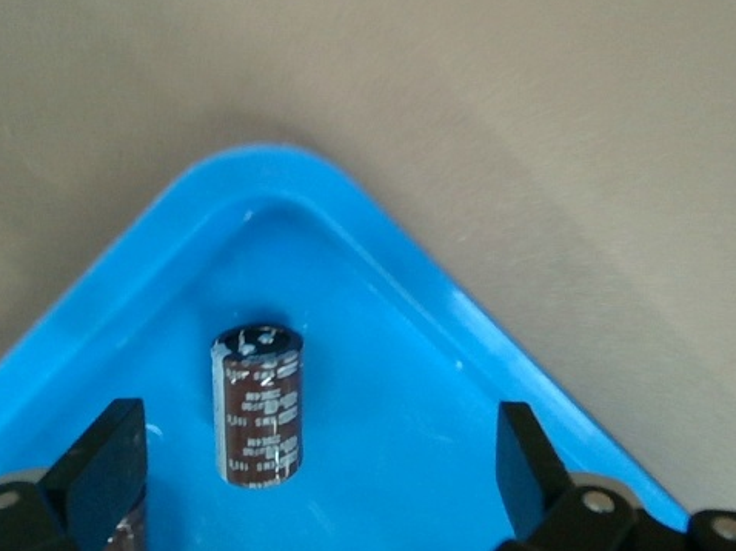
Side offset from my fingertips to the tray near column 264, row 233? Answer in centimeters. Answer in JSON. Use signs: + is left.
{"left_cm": 2.1}
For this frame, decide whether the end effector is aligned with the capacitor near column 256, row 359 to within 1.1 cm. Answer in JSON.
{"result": false}
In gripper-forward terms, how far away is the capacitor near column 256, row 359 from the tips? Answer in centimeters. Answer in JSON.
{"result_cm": 1.5}
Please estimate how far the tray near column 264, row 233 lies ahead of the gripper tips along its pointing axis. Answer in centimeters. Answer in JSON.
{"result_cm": 3.9}
